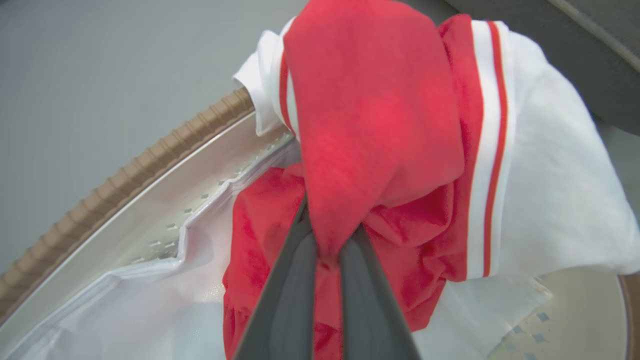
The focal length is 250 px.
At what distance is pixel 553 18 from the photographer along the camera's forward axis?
0.751 feet

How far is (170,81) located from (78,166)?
13.7 cm

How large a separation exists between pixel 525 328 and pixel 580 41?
27.4 cm

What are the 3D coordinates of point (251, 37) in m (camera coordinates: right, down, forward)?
(-0.092, -0.177, 0.318)

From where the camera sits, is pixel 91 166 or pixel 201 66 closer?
pixel 91 166

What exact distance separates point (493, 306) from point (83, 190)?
1.285ft

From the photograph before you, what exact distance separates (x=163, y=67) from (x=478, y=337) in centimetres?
41.9

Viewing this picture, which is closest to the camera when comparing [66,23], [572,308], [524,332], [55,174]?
[572,308]

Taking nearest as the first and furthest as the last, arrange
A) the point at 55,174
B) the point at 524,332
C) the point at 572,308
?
1. the point at 572,308
2. the point at 524,332
3. the point at 55,174

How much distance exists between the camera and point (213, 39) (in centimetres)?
31.2

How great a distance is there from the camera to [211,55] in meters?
0.305

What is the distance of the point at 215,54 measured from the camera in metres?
0.306

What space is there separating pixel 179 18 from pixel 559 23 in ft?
1.444

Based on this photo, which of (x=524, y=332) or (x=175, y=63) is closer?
(x=524, y=332)

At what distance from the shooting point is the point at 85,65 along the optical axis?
0.285 metres

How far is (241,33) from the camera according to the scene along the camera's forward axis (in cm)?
31.9

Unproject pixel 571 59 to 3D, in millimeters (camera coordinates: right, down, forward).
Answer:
(272, -121, 249)

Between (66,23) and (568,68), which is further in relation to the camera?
(66,23)

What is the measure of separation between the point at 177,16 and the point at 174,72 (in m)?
0.092

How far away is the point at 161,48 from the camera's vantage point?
11.86 inches

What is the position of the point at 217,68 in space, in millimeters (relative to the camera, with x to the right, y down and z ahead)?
(-129, -128, 300)

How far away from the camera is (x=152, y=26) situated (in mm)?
310

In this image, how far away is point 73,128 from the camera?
0.262 m
